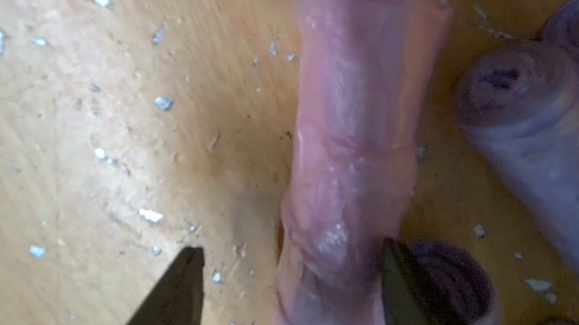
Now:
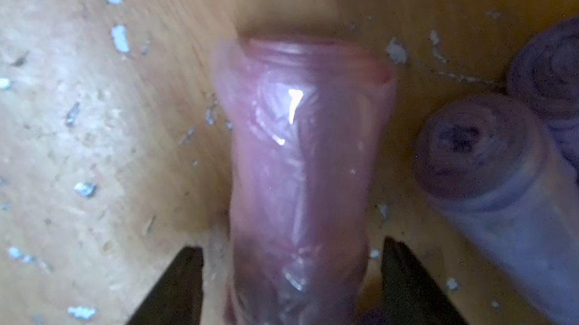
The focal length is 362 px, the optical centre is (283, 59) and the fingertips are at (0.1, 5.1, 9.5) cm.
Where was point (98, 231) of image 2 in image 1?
[171, 142]
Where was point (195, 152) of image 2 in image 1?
[258, 80]
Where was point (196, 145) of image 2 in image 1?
[260, 73]
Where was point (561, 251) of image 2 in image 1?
out of view
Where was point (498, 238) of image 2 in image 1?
[530, 165]
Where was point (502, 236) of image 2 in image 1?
[535, 162]
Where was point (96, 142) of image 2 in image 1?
[175, 62]
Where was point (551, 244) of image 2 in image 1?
out of view
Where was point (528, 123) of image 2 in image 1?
[564, 64]
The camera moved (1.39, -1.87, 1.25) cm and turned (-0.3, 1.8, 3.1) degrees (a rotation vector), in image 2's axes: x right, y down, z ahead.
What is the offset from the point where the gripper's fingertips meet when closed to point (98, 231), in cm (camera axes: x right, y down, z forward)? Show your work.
In image 1: (171, 142)
Lens distortion: small
Corrected for the turn = (171, 142) rotated by (0.3, -1.8, -3.1) degrees = (163, 147)
Disparity in y = 147 - 231 = -84 px
Pixels from centre = 147 - 59 = 88 px
Depth = (focal length * move down - pixels from centre * move ahead) / disparity = (362 * (-1.87) - 88 * 1.25) / (-84) = (-676.94 - 110) / (-84) = -786.94 / (-84) = 9.4 cm
Right of the camera: about -4.8 cm
Down from the camera: about 4.2 cm
Offset = (right, down, depth) - fingertips = (-4.8, 4.2, 9.4) - (0.1, 5.1, 9.5) = (-4.9, -0.9, -0.1) cm
Is that point where the fingertips would close? maybe
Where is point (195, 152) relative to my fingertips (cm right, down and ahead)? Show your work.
In image 1: (258, 80)
Lens distortion: small
Corrected for the turn = (258, 80) rotated by (0.3, -1.8, -3.1) degrees = (248, 80)
Disparity in y = 80 - 152 = -72 px
Pixels from centre = 80 - 59 = 21 px
Depth = (focal length * move down - pixels from centre * move ahead) / disparity = (362 * (-1.87) - 21 * 1.25) / (-72) = (-676.94 - 26.25) / (-72) = -703.19 / (-72) = 9.8 cm
Right of the camera = (x - centre x) * depth / focal length = (195 - 283) * 9.8 / 362 = -2.4 cm
Down from the camera = (y - centre y) * depth / focal length = (152 - 59) * 9.8 / 362 = 2.5 cm
Offset = (right, down, depth) - fingertips = (-2.4, 2.5, 9.8) - (0.1, 5.1, 9.5) = (-2.5, -2.6, 0.3) cm
Is that point where the fingertips would close? no
